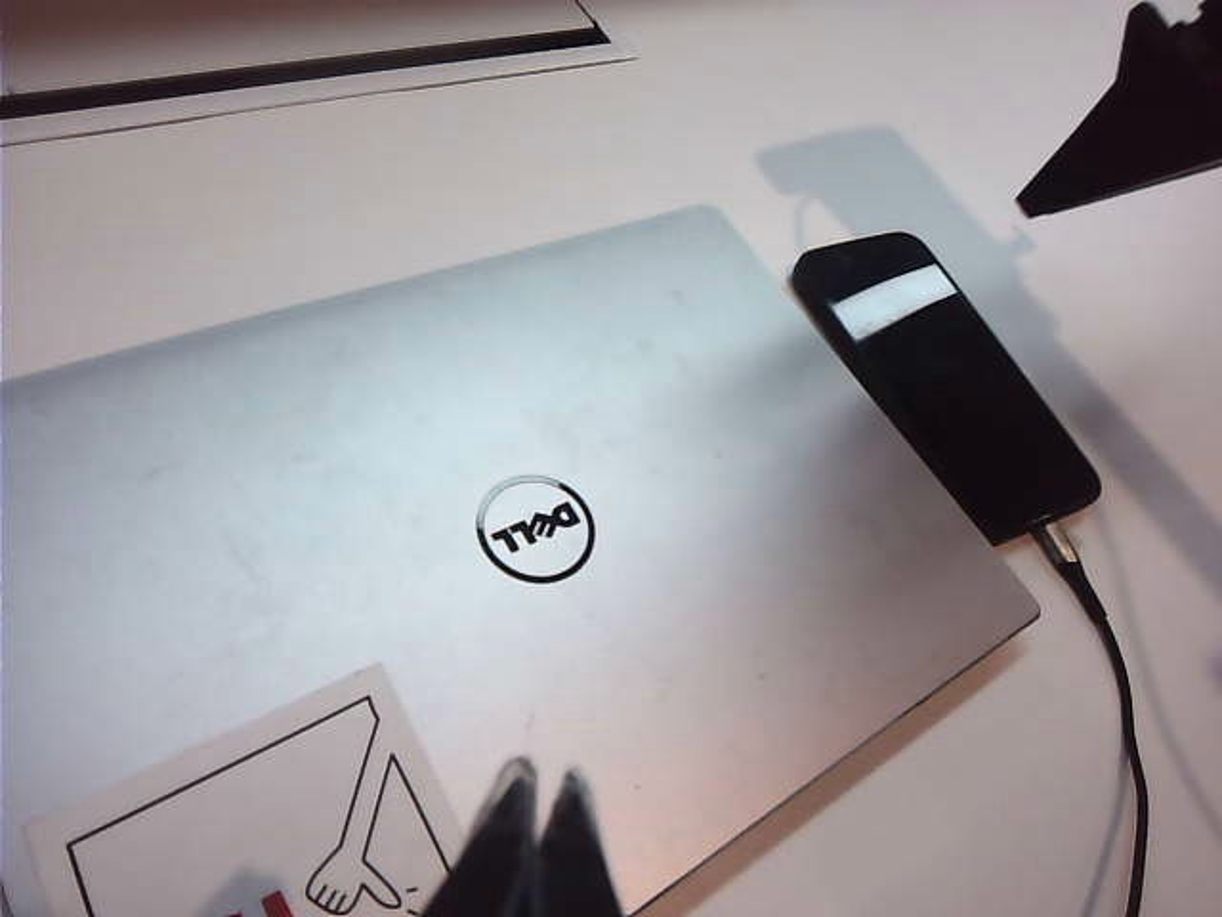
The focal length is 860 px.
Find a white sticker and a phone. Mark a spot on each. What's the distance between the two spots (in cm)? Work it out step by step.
White sticker: pixel (247, 822), depth ≈ 22.3 cm
Phone: pixel (946, 386), depth ≈ 39.5 cm
Difference in the image plane ≈ 27.3 cm
Depth difference = 39.5 - 22.3 = 17.2 cm
Total distance = √(difference in the image plane² + depth difference²) = √(27.3² + 17.2²) = 32.3 cm
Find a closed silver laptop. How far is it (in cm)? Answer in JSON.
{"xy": [476, 574], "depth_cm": 27.5}
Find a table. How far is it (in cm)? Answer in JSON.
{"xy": [268, 172], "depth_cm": 36.9}
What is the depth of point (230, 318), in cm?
32.5
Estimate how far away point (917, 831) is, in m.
0.29
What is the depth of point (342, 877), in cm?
22.2
